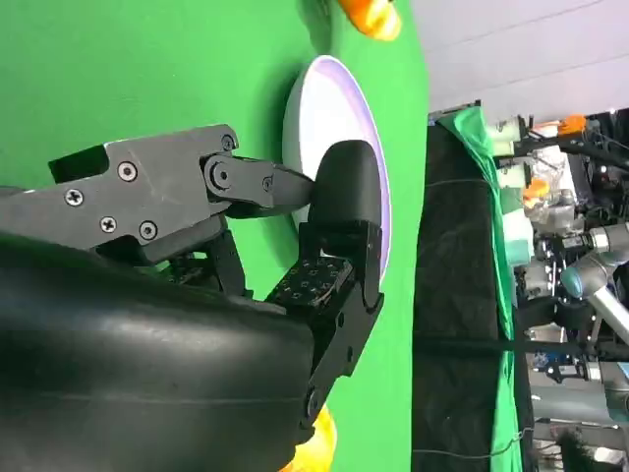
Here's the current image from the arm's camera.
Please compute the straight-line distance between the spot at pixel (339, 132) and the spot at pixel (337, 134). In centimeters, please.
0.5 centimeters
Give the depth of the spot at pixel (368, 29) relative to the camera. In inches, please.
13.7 inches
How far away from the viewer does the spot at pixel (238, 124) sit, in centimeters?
22.9 centimeters
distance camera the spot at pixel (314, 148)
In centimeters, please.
29.8 centimeters
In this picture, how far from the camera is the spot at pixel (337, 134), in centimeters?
33.6 centimeters
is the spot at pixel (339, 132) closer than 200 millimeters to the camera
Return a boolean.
false
